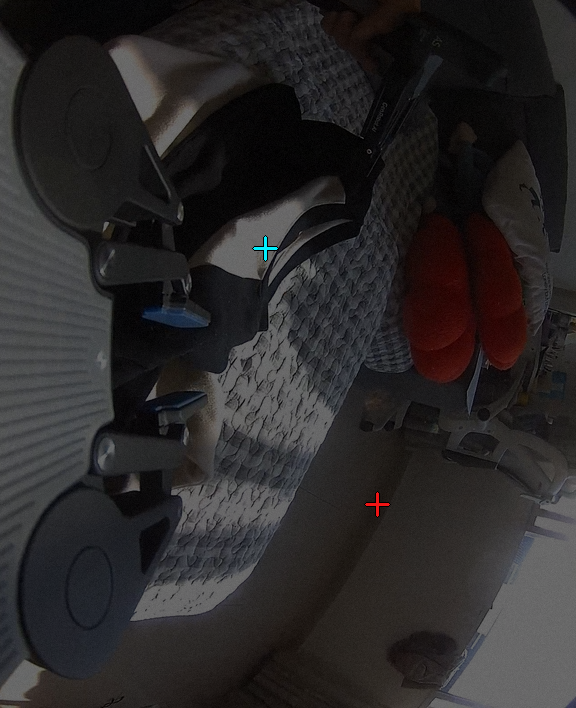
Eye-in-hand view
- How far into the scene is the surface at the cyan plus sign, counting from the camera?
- It's about 24.2 cm away.
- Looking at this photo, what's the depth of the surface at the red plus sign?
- Estimated at 200.9 cm.
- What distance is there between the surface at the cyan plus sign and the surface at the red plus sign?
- approx 217.3 cm
